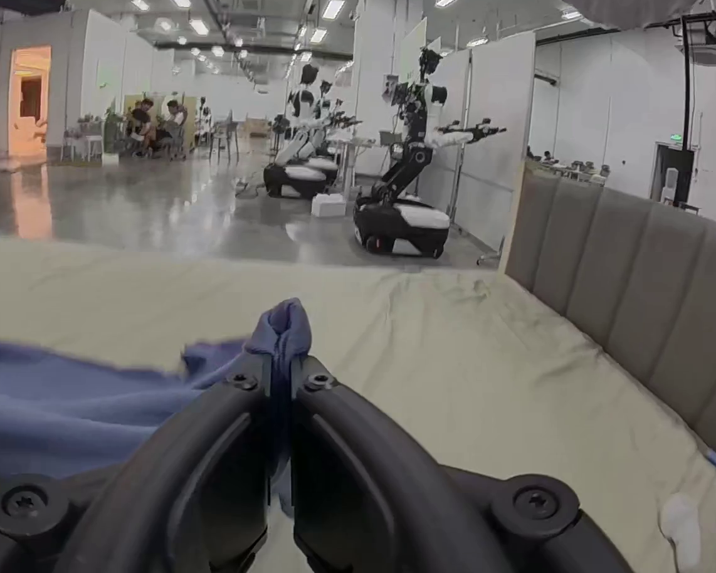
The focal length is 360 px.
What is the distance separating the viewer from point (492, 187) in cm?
284.9

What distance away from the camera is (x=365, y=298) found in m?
0.881

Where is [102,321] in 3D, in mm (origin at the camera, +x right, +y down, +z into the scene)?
(-477, 89, 564)

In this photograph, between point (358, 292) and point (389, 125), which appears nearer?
point (358, 292)

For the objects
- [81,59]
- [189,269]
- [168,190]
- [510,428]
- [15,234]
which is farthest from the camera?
[81,59]

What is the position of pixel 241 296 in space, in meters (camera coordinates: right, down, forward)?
(-0.261, 0.027, 0.783)

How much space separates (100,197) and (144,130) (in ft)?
10.803

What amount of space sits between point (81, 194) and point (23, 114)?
189.68 inches

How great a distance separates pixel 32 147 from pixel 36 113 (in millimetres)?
756

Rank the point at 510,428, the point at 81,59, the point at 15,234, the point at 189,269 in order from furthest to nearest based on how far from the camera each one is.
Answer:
the point at 81,59 > the point at 15,234 > the point at 189,269 > the point at 510,428

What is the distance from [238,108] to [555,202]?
755.3 cm

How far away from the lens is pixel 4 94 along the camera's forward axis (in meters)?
3.909

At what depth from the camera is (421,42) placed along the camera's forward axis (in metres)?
3.112

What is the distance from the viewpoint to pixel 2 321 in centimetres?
44.5

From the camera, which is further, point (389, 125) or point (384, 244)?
point (389, 125)

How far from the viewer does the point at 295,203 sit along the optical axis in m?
3.841

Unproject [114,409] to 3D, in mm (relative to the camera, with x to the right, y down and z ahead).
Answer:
(-261, 154, 328)

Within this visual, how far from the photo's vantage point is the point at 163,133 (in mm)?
5537

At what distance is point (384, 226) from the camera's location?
2489mm

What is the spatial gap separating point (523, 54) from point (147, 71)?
7.534 m

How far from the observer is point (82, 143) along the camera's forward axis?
4666mm

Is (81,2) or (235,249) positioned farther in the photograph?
(81,2)

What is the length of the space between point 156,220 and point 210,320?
2471 millimetres
